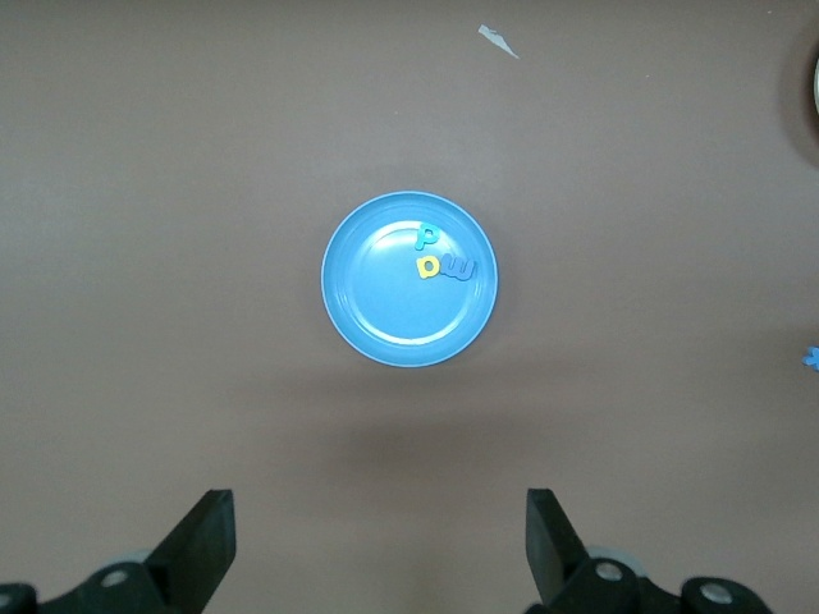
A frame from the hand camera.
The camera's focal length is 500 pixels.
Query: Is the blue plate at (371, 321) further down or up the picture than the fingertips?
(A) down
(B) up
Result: B
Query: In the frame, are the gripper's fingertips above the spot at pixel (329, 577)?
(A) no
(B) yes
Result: B
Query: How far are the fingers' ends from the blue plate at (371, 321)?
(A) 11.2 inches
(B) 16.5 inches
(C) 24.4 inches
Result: B
